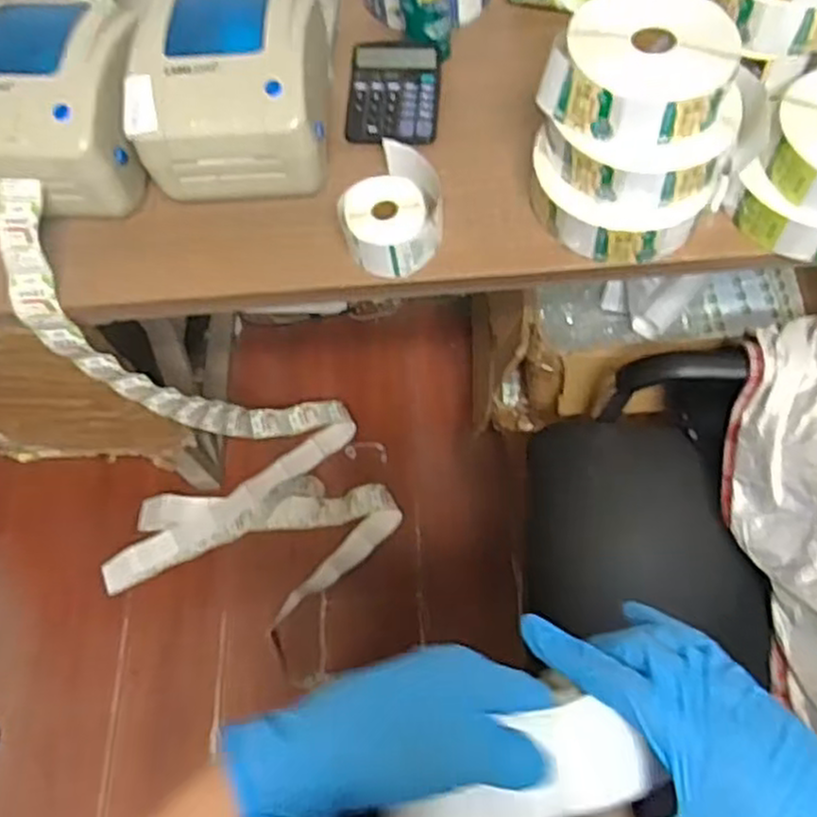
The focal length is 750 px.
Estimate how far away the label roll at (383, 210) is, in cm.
84.8
